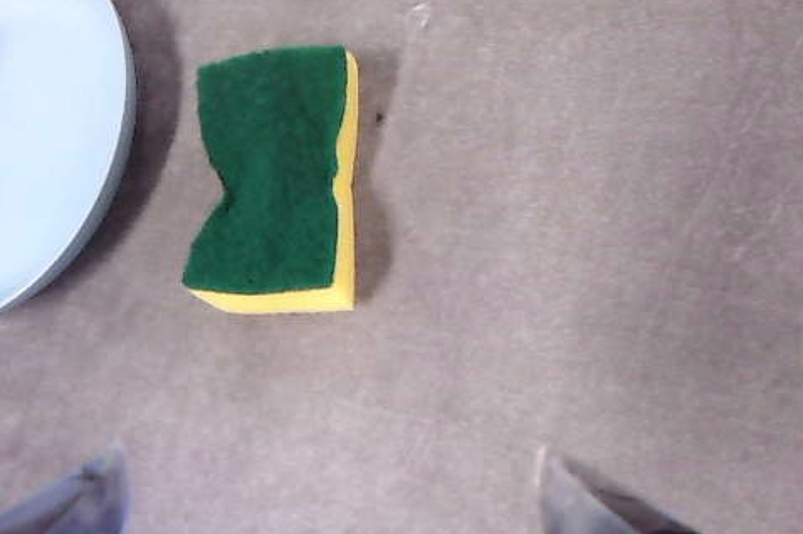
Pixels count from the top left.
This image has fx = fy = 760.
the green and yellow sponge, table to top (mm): 37
